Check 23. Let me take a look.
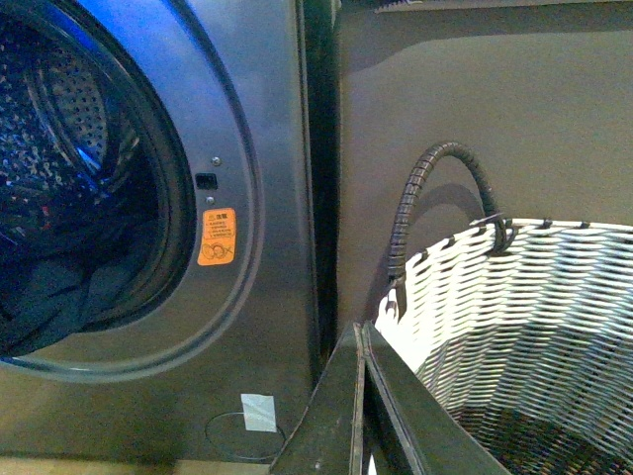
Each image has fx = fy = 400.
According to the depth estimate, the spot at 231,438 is 532 mm from the camera.
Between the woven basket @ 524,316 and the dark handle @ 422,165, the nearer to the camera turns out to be the dark handle.
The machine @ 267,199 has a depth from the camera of 340 mm.
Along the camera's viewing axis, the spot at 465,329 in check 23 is 383 mm out.
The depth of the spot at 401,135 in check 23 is 320 mm.
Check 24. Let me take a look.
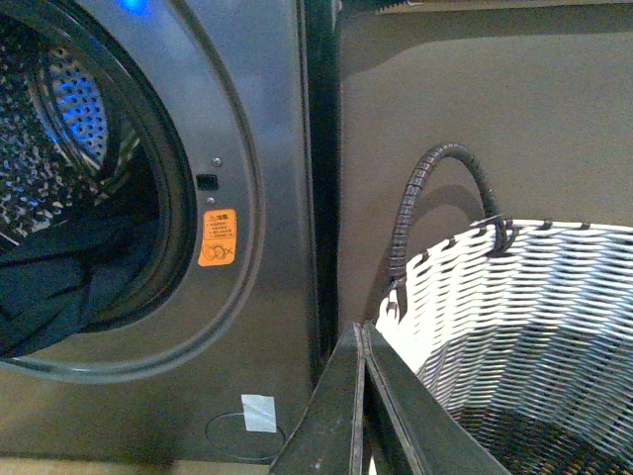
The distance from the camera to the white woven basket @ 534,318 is 398 mm.
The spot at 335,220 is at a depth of 393 mm.
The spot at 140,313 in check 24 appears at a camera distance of 434 mm.
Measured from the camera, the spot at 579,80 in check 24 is 287 mm away.
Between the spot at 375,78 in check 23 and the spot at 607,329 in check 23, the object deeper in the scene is the spot at 607,329 in check 23.
